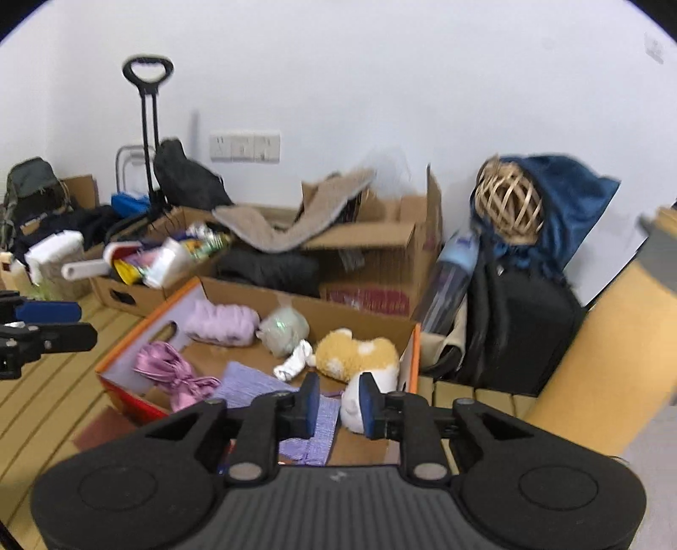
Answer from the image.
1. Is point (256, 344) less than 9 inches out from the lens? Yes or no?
No.
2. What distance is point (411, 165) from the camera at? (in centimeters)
79.3 centimeters.
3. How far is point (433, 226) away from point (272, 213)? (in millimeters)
513 millimeters.
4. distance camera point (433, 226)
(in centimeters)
58.8 centimeters.
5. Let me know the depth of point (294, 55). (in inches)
27.0 inches.
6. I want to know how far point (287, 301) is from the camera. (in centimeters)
42.6 centimeters.
